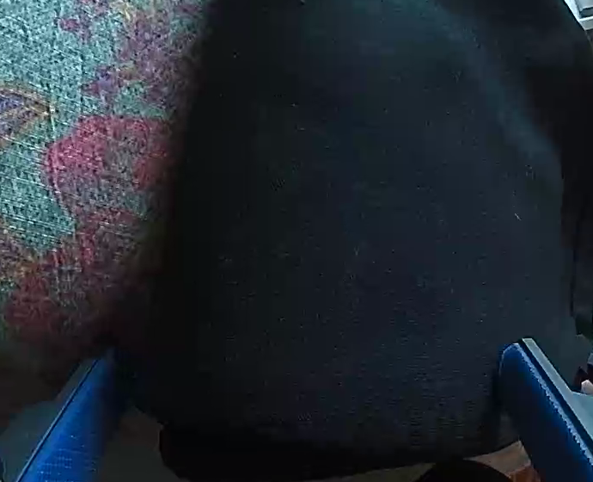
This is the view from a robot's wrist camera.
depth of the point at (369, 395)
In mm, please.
That's 100 mm.
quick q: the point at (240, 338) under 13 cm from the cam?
Yes.
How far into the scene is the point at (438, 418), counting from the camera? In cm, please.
11 cm, roughly.
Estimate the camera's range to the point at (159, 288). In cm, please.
Roughly 10 cm.
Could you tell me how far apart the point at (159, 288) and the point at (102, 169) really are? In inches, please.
Estimated: 1 in.
